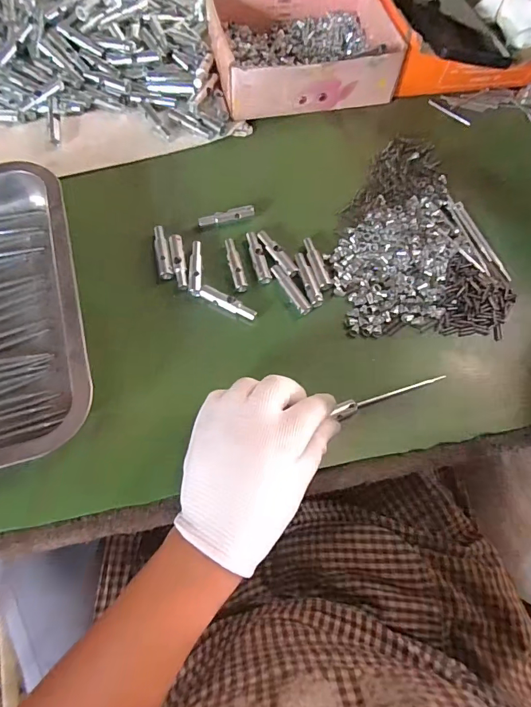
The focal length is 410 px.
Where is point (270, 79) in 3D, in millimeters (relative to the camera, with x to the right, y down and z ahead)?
(5, -257, 382)

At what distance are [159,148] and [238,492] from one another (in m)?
0.340

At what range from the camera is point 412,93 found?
1.419 feet

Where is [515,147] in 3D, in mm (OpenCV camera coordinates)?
(258, -213, 421)

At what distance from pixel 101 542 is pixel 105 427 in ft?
0.561

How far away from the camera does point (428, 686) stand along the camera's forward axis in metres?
0.245

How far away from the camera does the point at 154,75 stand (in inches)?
16.61

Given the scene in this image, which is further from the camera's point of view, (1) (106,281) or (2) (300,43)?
(2) (300,43)

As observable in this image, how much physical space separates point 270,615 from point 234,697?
0.319 feet

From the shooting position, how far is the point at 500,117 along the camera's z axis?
43.0 cm

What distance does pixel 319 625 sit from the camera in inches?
13.31

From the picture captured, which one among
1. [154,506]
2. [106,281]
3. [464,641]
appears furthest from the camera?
[464,641]

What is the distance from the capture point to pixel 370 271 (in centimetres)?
35.8

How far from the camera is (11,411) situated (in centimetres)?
30.8

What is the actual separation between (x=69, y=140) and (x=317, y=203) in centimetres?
25.2

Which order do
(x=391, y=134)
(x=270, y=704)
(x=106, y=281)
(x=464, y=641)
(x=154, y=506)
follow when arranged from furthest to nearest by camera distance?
(x=391, y=134) → (x=464, y=641) → (x=106, y=281) → (x=154, y=506) → (x=270, y=704)

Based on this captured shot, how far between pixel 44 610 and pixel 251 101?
1.707 feet

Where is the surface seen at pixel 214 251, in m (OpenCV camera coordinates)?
(-0.045, -0.091, 0.364)

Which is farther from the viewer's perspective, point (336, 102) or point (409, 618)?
point (336, 102)

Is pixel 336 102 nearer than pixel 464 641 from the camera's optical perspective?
No

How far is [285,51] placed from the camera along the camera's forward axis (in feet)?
1.494

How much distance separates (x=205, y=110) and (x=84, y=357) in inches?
11.13

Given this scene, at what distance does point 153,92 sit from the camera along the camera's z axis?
1.375ft
